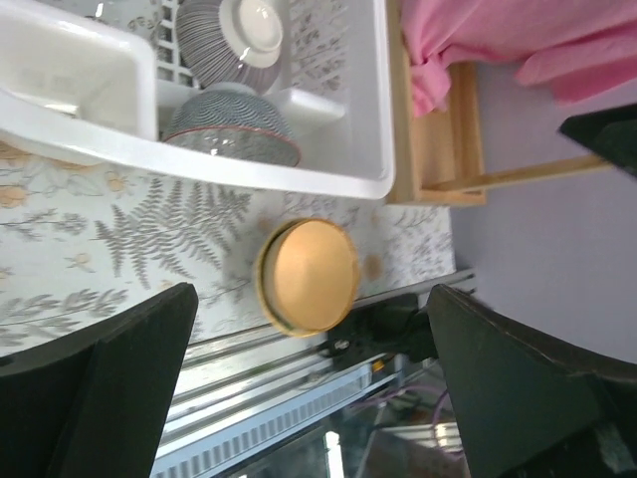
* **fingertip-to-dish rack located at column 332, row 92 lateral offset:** right by 1.7cm
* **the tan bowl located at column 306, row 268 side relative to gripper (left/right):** left
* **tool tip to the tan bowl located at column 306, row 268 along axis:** 15.5cm
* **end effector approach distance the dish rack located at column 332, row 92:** 28.8cm
